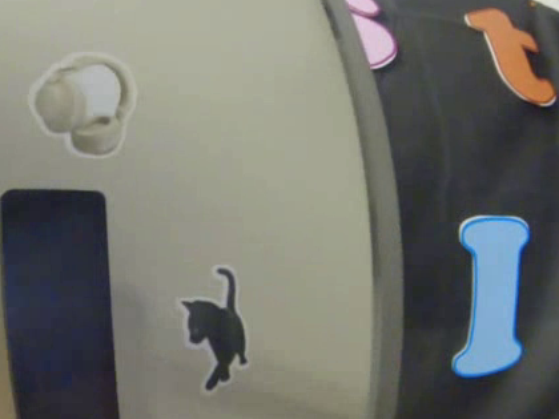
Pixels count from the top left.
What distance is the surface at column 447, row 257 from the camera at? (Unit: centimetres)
Roughly 66.1 centimetres.
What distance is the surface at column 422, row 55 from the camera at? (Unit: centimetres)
Roughly 70.8 centimetres.
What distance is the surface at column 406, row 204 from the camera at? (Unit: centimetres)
Roughly 66.9 centimetres.
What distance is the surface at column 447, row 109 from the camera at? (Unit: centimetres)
Roughly 69.5 centimetres.
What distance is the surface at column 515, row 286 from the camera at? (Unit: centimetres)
Roughly 65.7 centimetres.
